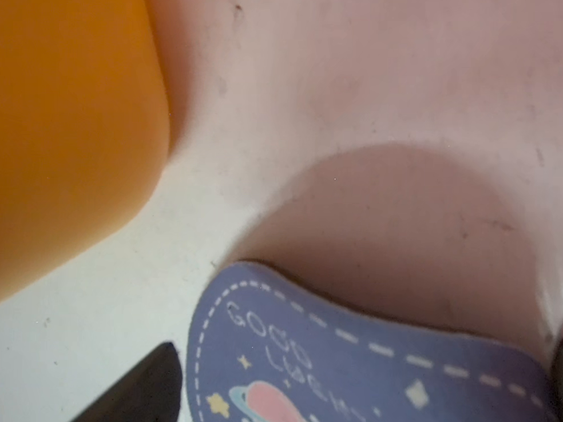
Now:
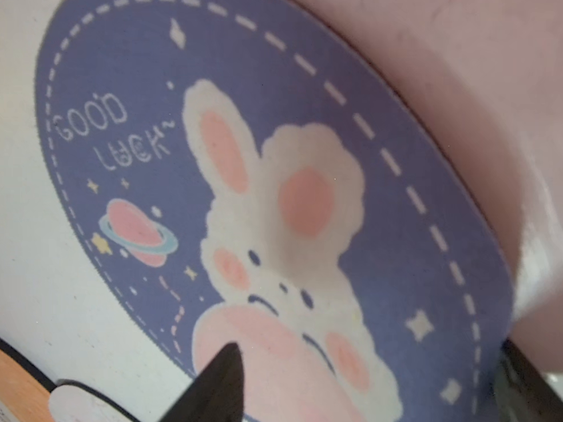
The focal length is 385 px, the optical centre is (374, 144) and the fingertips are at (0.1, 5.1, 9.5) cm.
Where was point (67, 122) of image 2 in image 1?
[244, 315]
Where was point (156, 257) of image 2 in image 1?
out of view
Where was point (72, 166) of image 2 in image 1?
[227, 339]
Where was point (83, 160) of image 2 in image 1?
[247, 344]
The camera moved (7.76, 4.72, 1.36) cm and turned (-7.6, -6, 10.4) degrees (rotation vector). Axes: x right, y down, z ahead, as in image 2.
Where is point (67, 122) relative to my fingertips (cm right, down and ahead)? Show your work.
Same point in image 1: (244, 315)
Lens distortion: small
Without the rotation = (244, 315) rotated by (7.6, 6, -10.4) degrees = (318, 269)
Parallax in x = 318 - 67 = 251 px
Pixels from centre = 318 - 374 = -56 px
Depth = (focal length × move right - pixels from centre × move ahead) / parallax = (385 × 7.76 - (-56) × 1.36) / 251 = (2987.6 - (-76.16)) / 251 = 3063.76 / 251 = 12.2 cm
Right of the camera = (x - centre x) × depth / focal length = (67 - 374) × 12.2 / 385 = -9.7 cm
Down from the camera = (y - centre y) × depth / focal length = (122 - 144) × 12.2 / 385 = -0.7 cm
From the fingertips = (right, down, depth) - fingertips = (-9.7, -0.7, 12.2) - (0.1, 5.1, 9.5) = (-9.8, -5.8, 2.7) cm
Between the fingers? no
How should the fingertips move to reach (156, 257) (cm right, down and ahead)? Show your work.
Same point in image 1: out of view, so can't triangulate
Depth ≈ 14.0 cm
Right of the camera ≈ -7.9 cm
Down from the camera ≈ 3.8 cm
From the fingertips = (right, down, depth) - fingertips = (-7.9, 3.8, 14.0) - (0.1, 5.1, 9.5) = (-8.0, -1.3, 4.5) cm
Between the fingers? no
